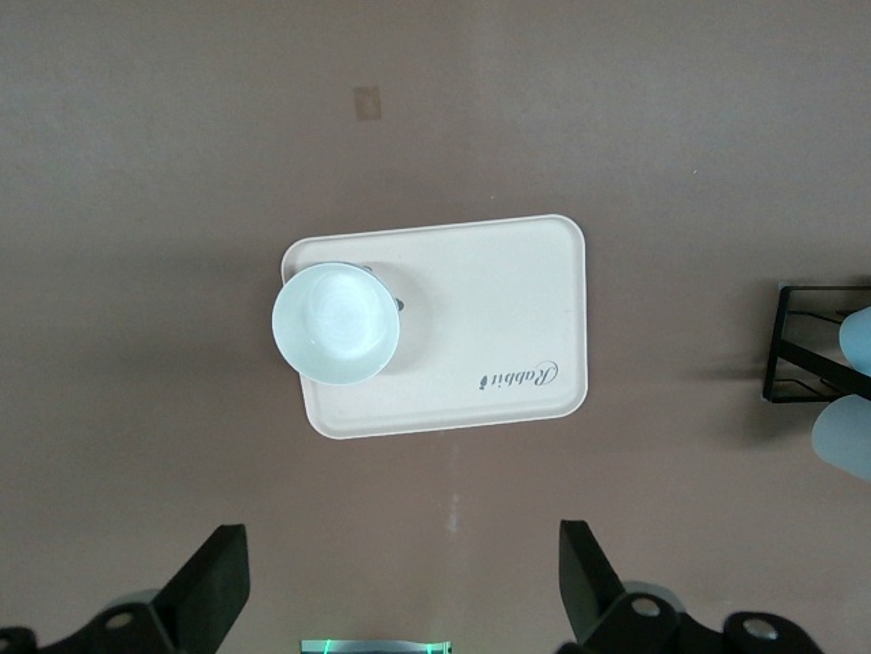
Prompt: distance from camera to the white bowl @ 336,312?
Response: 21.0 inches

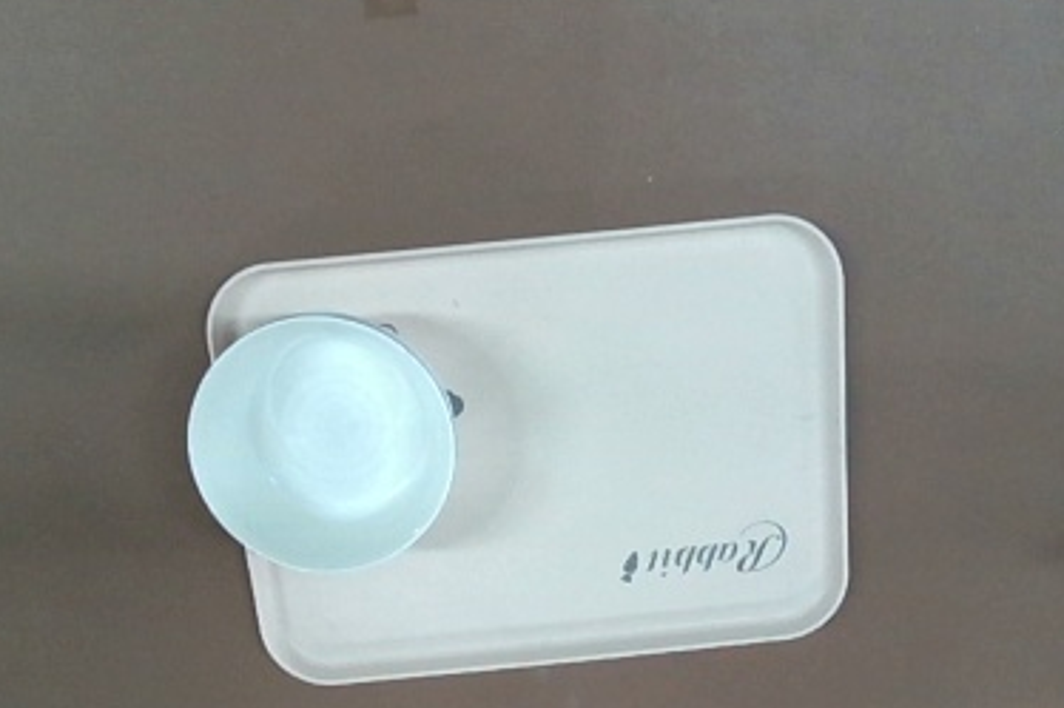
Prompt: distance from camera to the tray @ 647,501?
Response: 22.3 inches

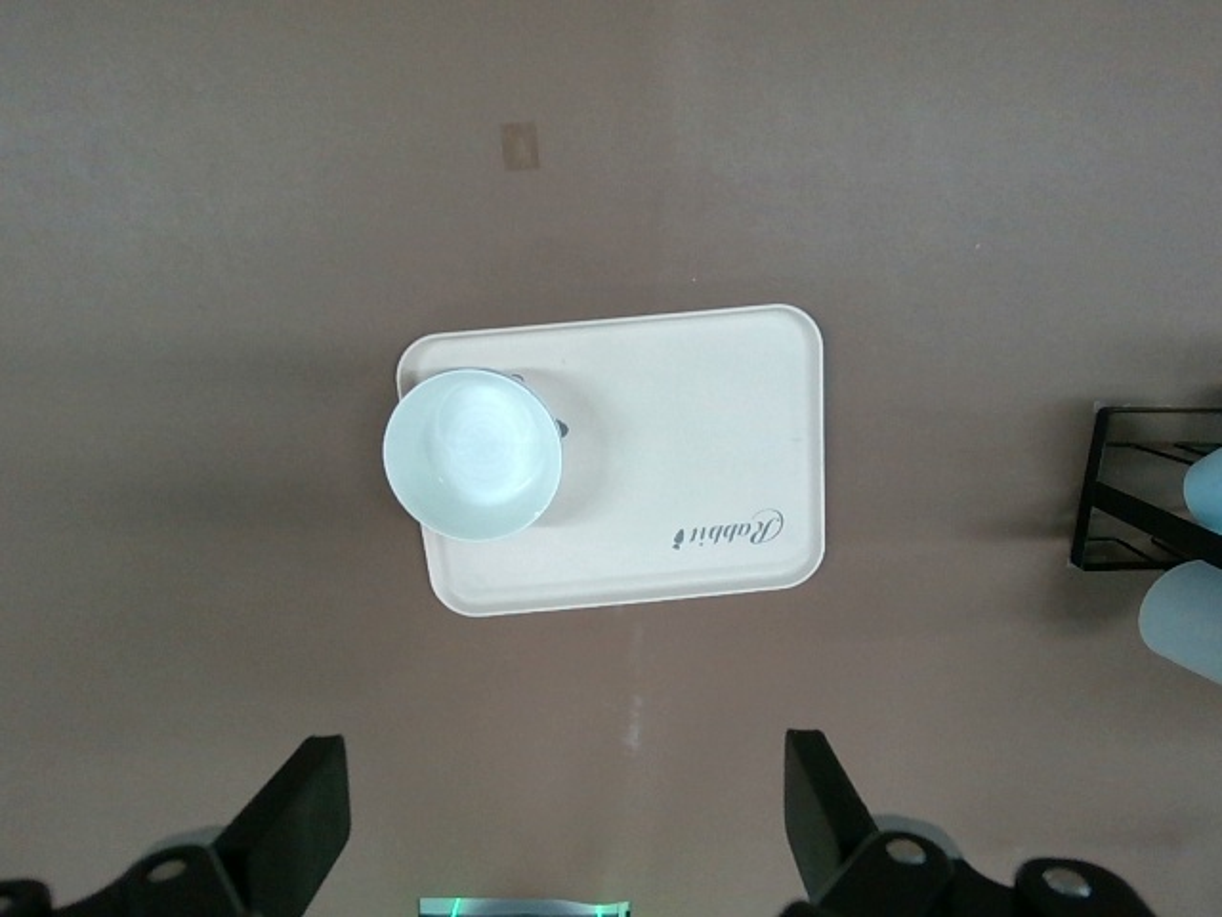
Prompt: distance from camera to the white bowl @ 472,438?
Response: 21.0 inches

